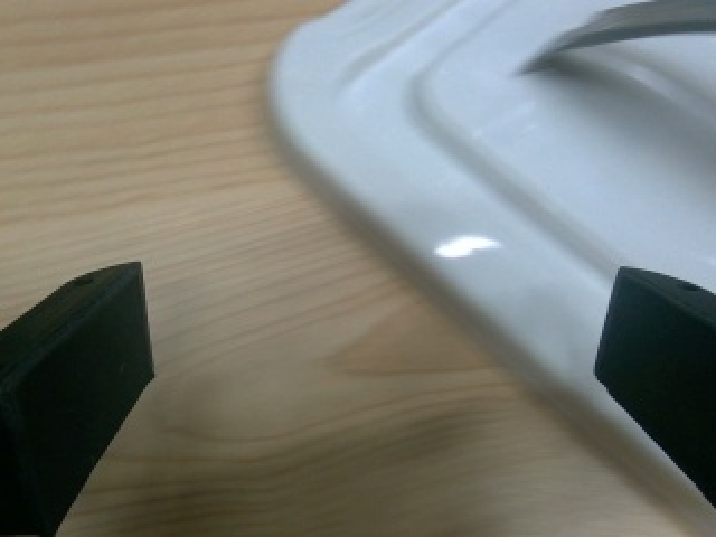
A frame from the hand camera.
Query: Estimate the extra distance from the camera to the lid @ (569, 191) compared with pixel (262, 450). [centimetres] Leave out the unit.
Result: 3.3
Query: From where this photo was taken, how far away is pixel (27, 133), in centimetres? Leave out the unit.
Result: 13.3
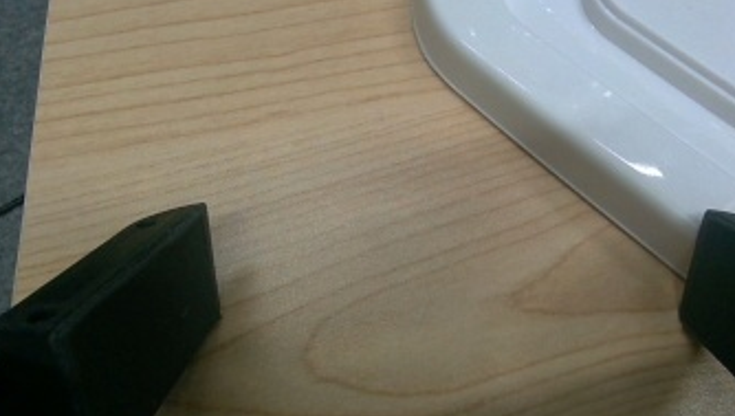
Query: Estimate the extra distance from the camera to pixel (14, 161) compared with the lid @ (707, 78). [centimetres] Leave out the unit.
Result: 63.2
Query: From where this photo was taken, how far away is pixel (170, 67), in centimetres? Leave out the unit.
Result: 12.5
